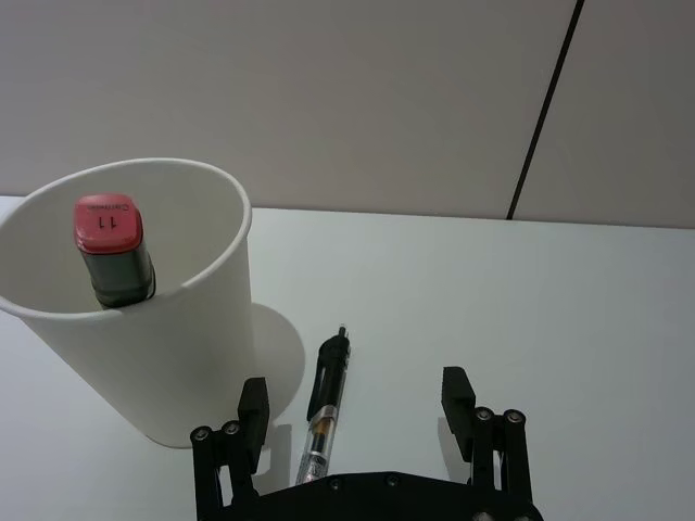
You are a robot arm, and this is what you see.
**Question:** what depth is the spot at (51,68) at
**Answer:** It's roughly 27.7 cm from the lens.

**Question:** I want the one farther from the camera, the spot at (42,321) or the thinner black click pen.
**Answer:** Farther: the thinner black click pen

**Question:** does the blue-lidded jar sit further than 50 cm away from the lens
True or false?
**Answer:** I can't find the blue-lidded jar in this picture.

